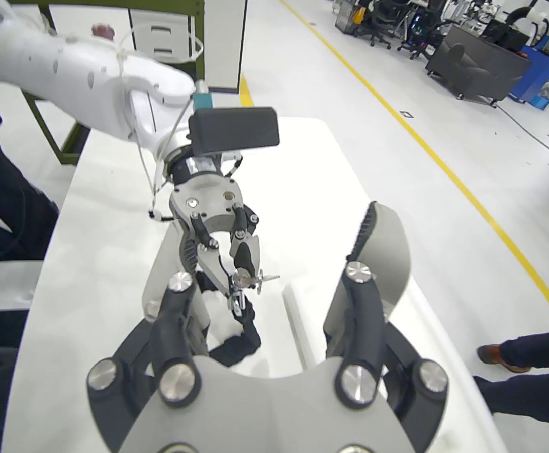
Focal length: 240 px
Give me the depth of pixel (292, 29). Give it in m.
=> 3.55 m
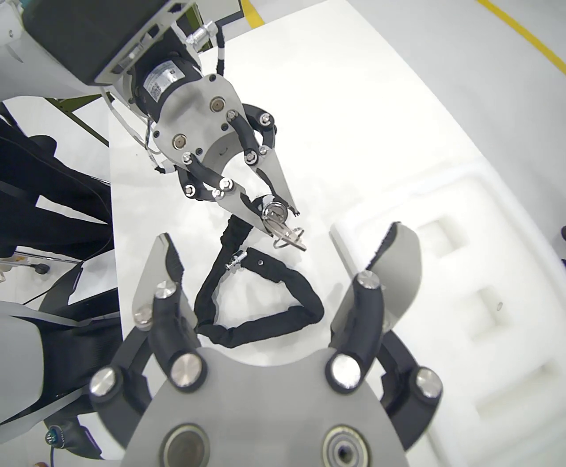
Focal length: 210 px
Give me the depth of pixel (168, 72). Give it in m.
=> 0.15 m
